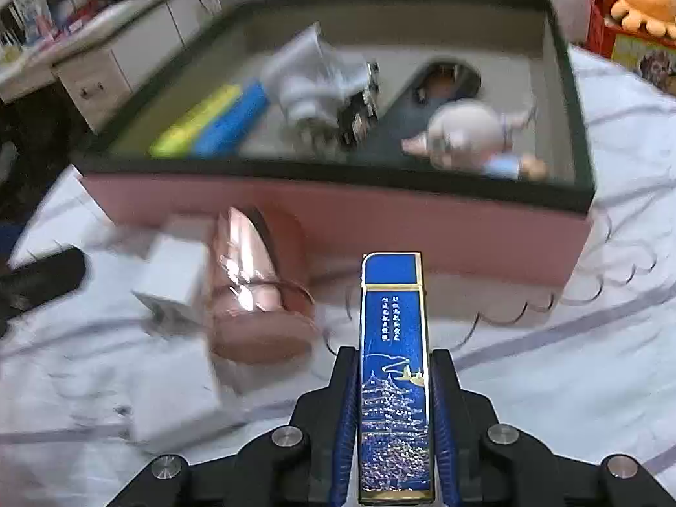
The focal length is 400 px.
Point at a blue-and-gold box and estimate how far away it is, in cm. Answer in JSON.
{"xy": [396, 465], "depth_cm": 8.9}
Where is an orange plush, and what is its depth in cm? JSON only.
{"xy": [648, 3], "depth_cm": 63.0}
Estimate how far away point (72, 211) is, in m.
0.239
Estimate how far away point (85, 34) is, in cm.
65.6
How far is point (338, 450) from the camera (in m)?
0.076
